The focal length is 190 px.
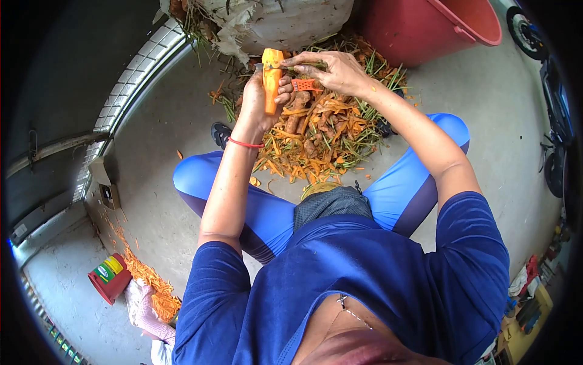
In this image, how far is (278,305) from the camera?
0.559 feet

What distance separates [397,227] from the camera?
385mm

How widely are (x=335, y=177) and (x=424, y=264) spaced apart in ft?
2.25

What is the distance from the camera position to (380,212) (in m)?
0.41

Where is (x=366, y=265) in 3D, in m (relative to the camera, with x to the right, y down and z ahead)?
(0.085, 0.095, 0.188)

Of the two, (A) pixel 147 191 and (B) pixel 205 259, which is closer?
(B) pixel 205 259

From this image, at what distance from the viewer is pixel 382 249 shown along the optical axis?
0.21 m

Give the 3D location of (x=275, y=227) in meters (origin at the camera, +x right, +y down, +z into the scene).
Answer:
(-0.041, 0.104, 0.432)

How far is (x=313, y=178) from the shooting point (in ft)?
2.77

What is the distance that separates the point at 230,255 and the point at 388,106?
345mm

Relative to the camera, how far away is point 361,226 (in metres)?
0.35

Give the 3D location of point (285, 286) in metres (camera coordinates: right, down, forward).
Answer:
(-0.009, 0.120, 0.194)

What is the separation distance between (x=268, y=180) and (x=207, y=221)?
0.57m

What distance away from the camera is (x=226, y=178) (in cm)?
30.1

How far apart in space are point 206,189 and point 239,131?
128 mm

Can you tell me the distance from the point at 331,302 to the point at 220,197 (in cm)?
23.6

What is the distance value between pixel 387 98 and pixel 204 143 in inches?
32.89

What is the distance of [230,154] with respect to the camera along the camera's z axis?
0.971 feet

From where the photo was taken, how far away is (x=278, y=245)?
42.5cm
